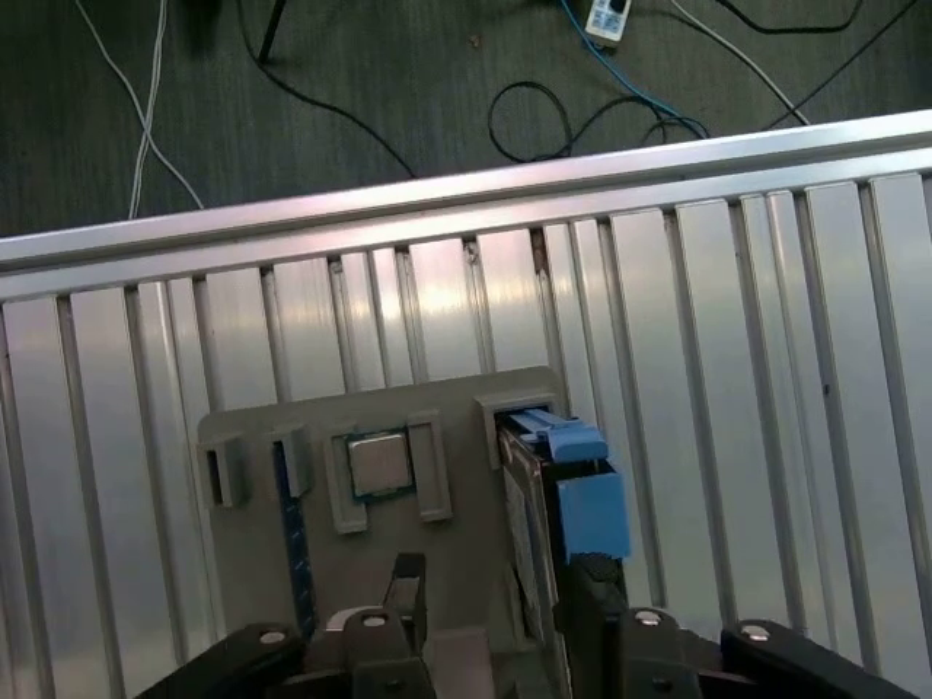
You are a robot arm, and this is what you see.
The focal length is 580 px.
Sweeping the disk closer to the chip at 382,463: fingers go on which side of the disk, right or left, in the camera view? right
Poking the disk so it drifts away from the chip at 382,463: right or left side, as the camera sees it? left
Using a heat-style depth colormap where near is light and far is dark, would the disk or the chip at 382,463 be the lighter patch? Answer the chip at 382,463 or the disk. the disk
